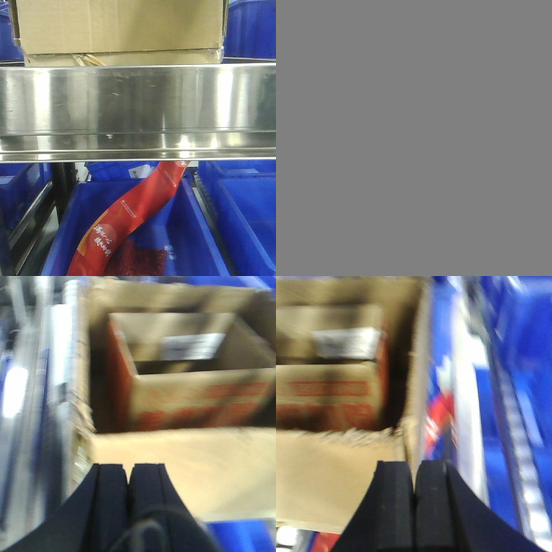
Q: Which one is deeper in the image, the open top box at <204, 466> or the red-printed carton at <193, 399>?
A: the red-printed carton
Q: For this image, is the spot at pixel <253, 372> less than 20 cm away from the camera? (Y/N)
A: N.
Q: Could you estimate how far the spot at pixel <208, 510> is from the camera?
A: About 32.6 cm.
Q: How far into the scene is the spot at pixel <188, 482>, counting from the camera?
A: It's 27.9 cm away.
